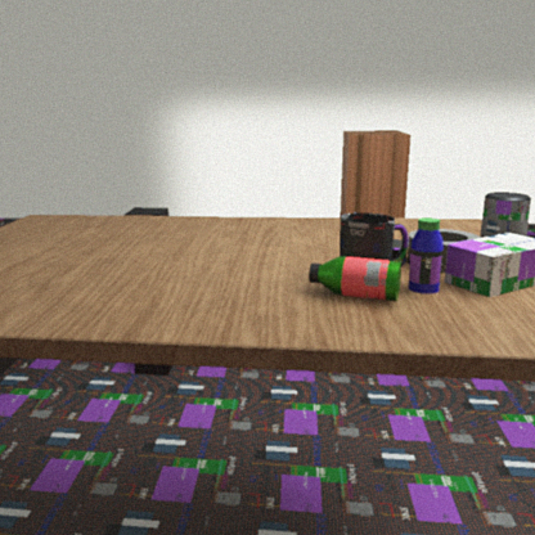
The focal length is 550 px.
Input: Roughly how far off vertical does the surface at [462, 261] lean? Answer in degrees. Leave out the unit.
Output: 0
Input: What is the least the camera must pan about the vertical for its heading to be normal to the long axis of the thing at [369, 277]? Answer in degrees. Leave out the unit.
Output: 19
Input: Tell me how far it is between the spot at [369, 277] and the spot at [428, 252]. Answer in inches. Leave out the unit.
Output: 4
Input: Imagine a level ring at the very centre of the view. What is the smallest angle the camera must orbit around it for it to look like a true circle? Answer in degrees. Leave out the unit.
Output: 73
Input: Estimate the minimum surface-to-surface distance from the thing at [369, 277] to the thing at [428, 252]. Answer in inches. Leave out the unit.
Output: 1
